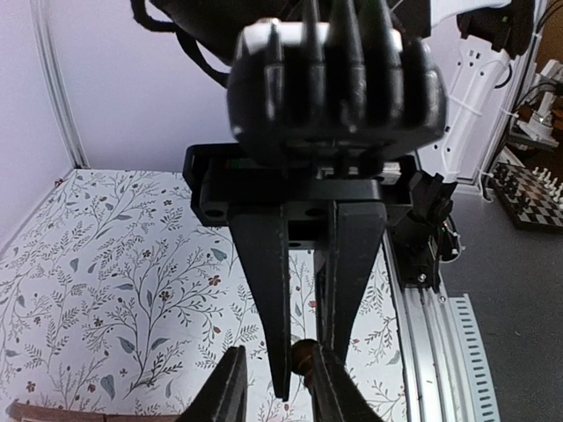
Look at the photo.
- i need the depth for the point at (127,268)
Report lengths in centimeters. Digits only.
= 42.0
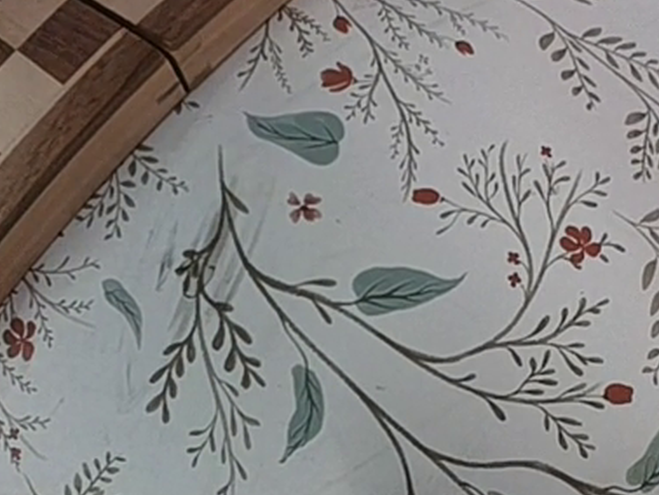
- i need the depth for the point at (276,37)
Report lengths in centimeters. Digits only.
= 20.6
